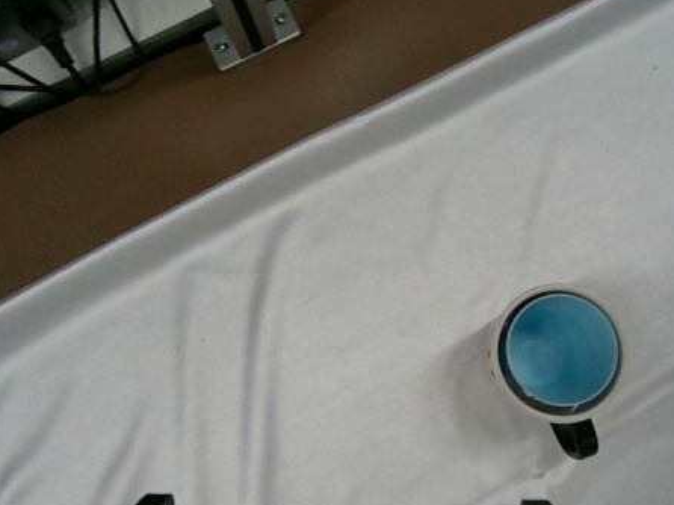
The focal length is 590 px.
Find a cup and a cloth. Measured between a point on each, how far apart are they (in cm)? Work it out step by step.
Cup: pixel (553, 342), depth ~ 46.0 cm
Cloth: pixel (265, 357), depth ~ 49.1 cm
Difference across the image ~ 23.3 cm
Depth difference = 49.1 - 46.0 = 3.1 cm
Total distance = sqrt(difference across the image**2 + depth difference**2) = sqrt(23.3**2 + 3.1**2) = 23.5 cm
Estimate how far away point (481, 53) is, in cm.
51.0
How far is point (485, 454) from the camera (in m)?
0.477
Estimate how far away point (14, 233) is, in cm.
51.0
